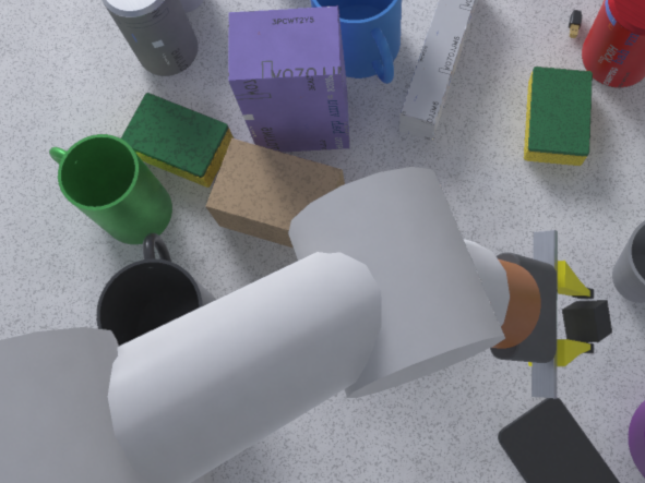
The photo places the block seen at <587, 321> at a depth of 62.8 cm.
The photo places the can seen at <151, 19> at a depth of 73.3 cm.
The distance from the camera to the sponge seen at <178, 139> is 77.7 cm.
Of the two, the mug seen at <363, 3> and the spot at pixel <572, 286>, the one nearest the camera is the spot at pixel <572, 286>.
